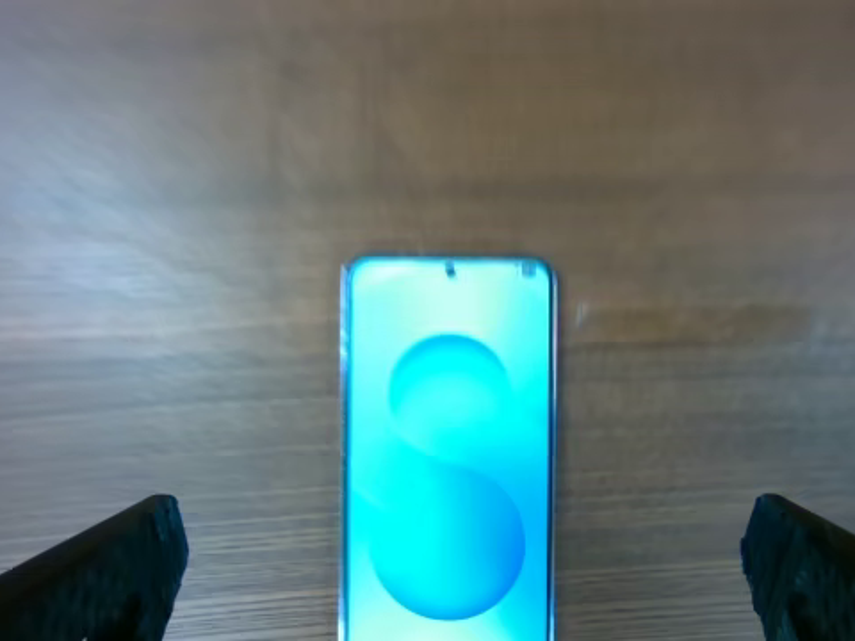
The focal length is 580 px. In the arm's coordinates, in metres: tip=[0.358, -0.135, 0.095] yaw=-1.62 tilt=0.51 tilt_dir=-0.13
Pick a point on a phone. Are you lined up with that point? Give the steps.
Phone: pixel (446, 317)
Spot straight below the gripper: (452, 437)
Error right in the image ~ -0.002 m
Error up in the image ~ 0.041 m
Image right, in the arm's axes = (cos(yaw), sin(yaw)) = (cos(-1.62), sin(-1.62)) = (-0.049, -0.999)
Image up, in the arm's axes = (-sin(yaw), cos(yaw)) = (0.999, -0.049)
Move = error right * image right + error up * image up = -0.002 * (-0.049, -0.999) + 0.041 * (0.999, -0.049) = (0.041, 0.000) m
New position = tip + move = (0.358, -0.135) + (0.041, 0.000) = (0.399, -0.135) m
Distance to move = sqrt(0.041**2 + 0.000**2) = 0.041 m
Lined up (within 0.02 m)? 0.041 >= 0.02, so no
